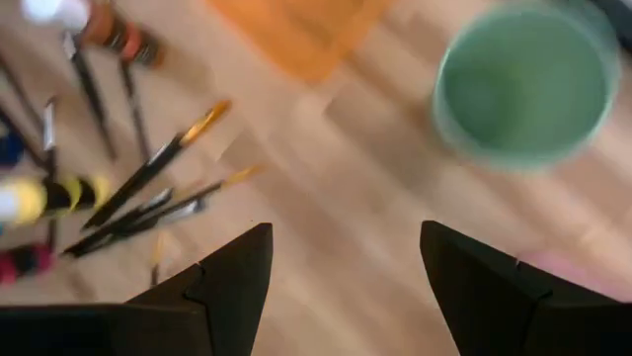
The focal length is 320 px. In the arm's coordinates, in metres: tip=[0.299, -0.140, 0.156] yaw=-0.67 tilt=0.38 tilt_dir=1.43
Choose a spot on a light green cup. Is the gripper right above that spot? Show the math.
Light green cup: at (529, 84)
Going straight down, the gripper lands at: (374, 193)
Offset right in the image ≈ 0.103 m
Offset up in the image ≈ 0.078 m
Image right, in the arm's axes = (cos(yaw), sin(yaw)) = (cos(-0.67), sin(-0.67)) = (0.784, -0.621)
Image up, in the arm's axes = (-sin(yaw), cos(yaw)) = (0.621, 0.784)
Move = offset right × image right + offset up × image up = 0.103 × (0.784, -0.621) + 0.078 × (0.621, 0.784) = (0.129, -0.003) m
Goal = tip + move = (0.299, -0.140) + (0.129, -0.003) = (0.428, -0.143) m
Length of the move = √(0.129² + (-0.003)²) = 0.129 m
Lined up (within 0.02 m)? 0.129 ≥ 0.02, so no
